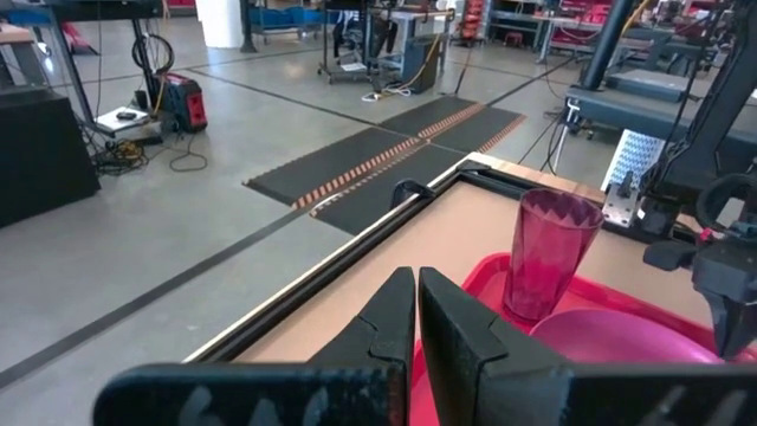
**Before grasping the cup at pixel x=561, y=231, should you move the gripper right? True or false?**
true

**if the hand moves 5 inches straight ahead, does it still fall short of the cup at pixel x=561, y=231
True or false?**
true

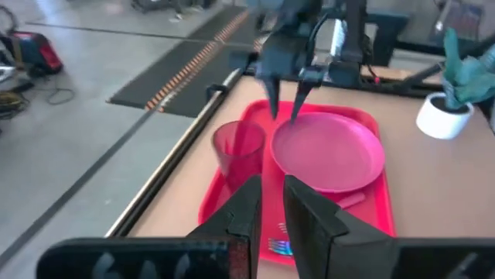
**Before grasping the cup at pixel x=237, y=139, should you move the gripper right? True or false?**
false

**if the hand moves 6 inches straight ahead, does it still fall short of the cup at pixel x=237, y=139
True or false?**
true

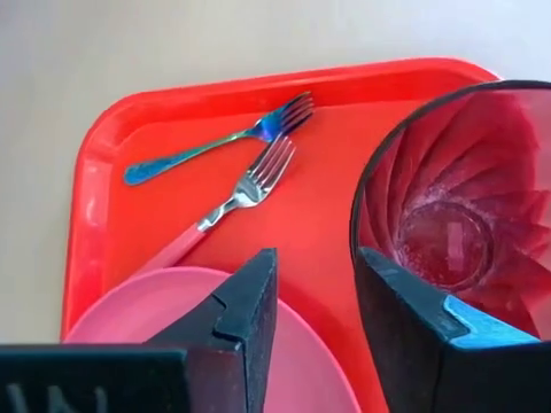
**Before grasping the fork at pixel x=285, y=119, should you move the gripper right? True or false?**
false

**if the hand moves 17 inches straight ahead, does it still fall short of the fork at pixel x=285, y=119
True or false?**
false

